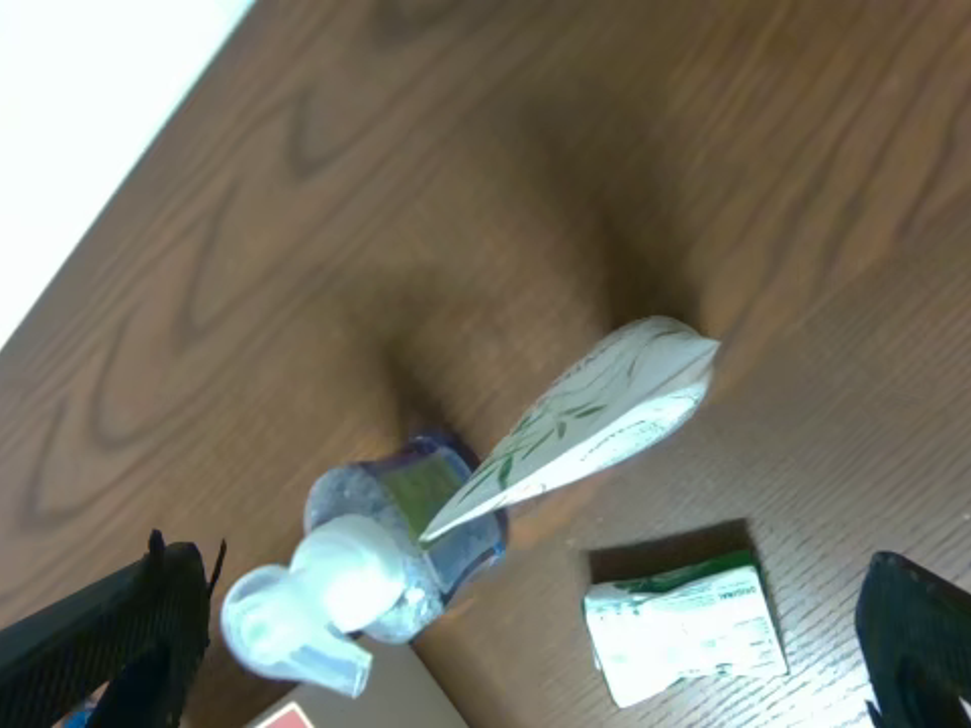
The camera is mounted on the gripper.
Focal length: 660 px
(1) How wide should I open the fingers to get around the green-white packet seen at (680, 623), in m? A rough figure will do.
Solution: 0.05 metres
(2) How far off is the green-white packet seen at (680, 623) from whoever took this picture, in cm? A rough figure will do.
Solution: 30 centimetres
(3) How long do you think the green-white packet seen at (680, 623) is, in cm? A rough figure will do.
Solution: 8 centimetres
